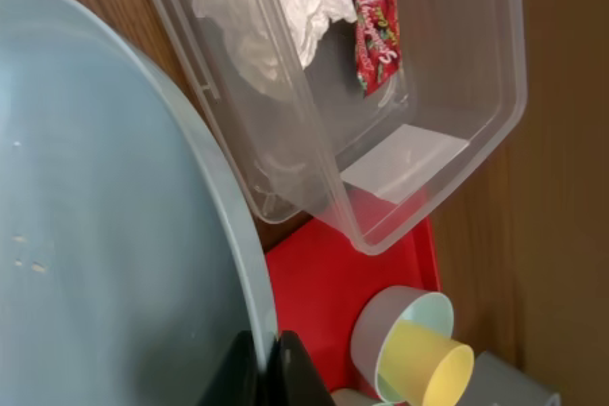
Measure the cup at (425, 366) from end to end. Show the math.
True size ≈ 6.9 cm
Edges: (409, 403), (439, 334)
Size in the image = √((439 - 409)² + (403 - 334)²) = 75 px
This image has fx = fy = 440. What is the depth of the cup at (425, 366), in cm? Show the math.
Distance = focal length × true size / size in the image = 440 × 6.9 / 75 = 40.5 cm
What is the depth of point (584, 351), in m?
0.631
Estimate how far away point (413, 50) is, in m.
0.361
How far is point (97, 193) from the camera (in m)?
0.133
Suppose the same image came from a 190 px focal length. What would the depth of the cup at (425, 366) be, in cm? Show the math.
Distance = focal length × true size / size in the image = 190 × 6.9 / 75 = 17.5 cm
